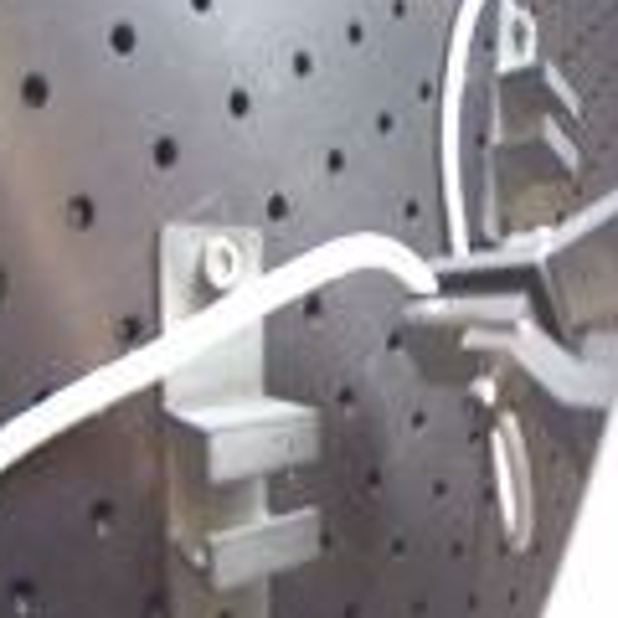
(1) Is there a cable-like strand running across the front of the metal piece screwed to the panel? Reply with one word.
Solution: Yes
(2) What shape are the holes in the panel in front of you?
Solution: Round.
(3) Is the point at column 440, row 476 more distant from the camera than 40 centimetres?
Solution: nope
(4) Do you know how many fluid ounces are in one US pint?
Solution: There are 16 fluid ounces in one US pint.
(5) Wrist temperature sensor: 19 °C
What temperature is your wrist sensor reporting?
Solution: My wrist sensor is reporting 19 °C.
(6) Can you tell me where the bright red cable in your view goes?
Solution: The cable in view is white, not red, and it runs from the left edge to the gripper.
